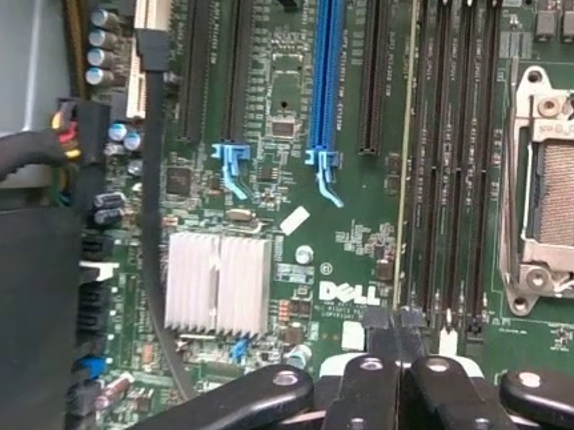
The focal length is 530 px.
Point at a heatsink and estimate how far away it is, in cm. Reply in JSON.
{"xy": [217, 284], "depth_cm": 22.7}
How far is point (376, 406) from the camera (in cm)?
9.0
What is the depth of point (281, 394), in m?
0.09
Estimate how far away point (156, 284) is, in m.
0.24
